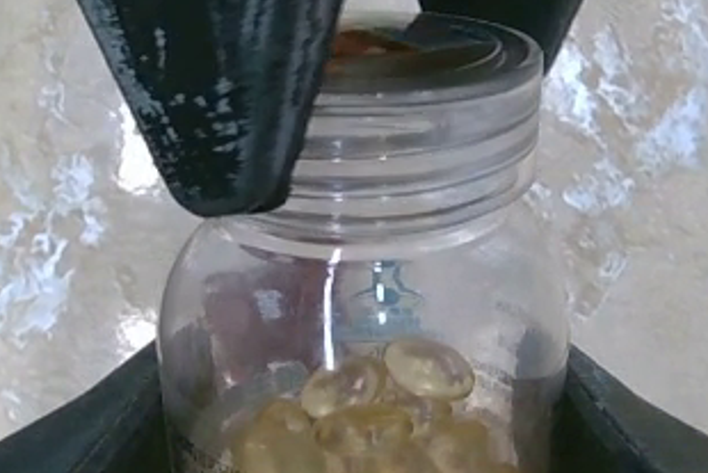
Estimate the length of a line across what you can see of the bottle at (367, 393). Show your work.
Physical size ≈ 4.8 cm
Opposite edges: (163, 393), (558, 393)
Size in the image = 558 - 163 = 395 px
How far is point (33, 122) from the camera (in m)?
0.28
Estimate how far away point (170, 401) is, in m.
0.11
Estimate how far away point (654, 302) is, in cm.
27.1
